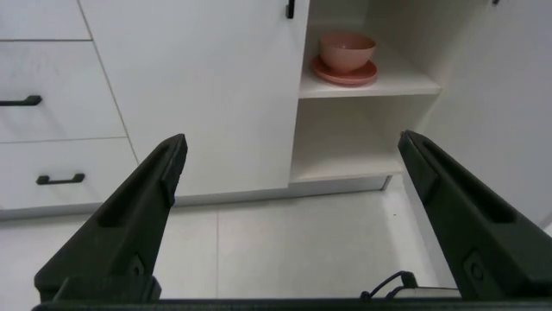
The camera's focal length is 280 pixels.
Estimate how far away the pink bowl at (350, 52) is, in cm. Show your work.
Real size ≈ 12.6 cm
Edges: (320, 52), (373, 52)
Apparent size = 373 - 320 = 53 px
Distance from the camera = focal length × real size / apparent size = 280 × 12.6 / 53 = 66.6 cm
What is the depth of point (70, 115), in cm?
58.9
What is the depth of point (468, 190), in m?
0.096
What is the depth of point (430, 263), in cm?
79.8
